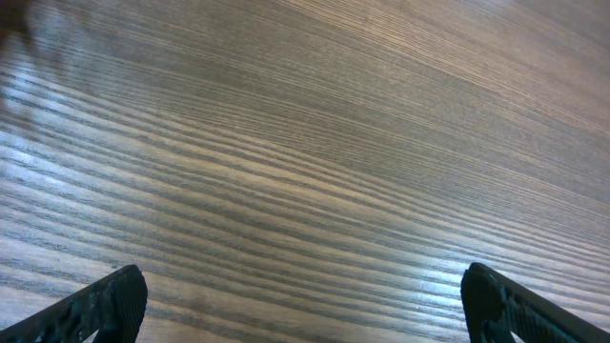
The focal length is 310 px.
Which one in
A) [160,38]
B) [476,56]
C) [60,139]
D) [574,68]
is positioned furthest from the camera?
[574,68]

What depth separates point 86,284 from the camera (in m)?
0.144

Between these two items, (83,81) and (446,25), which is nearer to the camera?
(83,81)

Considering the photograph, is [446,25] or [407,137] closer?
[407,137]

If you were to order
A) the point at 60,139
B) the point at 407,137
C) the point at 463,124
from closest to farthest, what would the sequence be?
1. the point at 60,139
2. the point at 407,137
3. the point at 463,124

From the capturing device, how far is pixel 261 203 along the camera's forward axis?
184mm

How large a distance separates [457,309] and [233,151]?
0.588 ft

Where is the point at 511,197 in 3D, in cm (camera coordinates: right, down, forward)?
(17.2, 2.1, 25.6)

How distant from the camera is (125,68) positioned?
0.598ft

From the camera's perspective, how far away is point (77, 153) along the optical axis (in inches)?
6.28

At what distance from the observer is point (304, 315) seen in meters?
0.172

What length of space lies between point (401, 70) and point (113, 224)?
0.772ft

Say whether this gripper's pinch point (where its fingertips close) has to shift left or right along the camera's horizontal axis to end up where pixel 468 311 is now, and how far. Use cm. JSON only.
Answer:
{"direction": "right", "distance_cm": 4.9}

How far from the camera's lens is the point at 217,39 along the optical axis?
21.0 centimetres

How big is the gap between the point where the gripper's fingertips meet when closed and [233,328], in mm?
86

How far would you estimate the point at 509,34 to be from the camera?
33.6 cm

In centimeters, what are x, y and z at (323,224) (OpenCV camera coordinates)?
(1.1, 3.2, 19.3)

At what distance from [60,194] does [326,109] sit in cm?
16.3

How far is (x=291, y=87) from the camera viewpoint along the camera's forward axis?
0.714 feet

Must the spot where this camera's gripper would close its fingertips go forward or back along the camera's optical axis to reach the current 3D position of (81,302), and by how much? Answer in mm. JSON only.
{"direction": "back", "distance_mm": 26}

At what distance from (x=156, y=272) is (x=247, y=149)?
0.277ft

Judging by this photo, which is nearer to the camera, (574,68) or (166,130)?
(166,130)

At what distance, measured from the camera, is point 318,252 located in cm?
18.6

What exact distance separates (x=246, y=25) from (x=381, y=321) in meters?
0.218

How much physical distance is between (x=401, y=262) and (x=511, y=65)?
0.256m

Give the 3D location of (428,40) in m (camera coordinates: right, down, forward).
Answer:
(0.114, -0.123, 0.286)

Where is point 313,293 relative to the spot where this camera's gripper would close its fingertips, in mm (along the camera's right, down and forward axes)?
(5, 36, 82)
